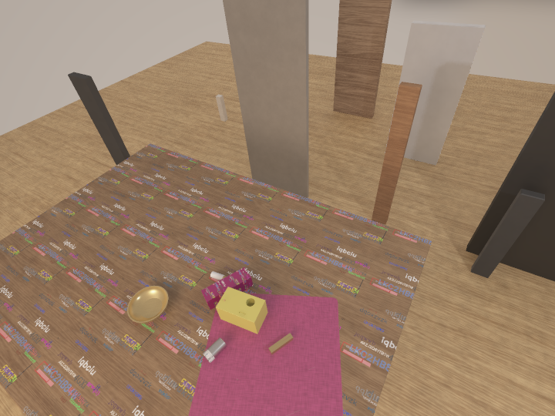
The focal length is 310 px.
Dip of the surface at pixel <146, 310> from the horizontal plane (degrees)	0
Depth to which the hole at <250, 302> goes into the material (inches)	1.1
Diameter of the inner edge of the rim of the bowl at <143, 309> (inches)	4.7
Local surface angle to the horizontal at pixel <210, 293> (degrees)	0
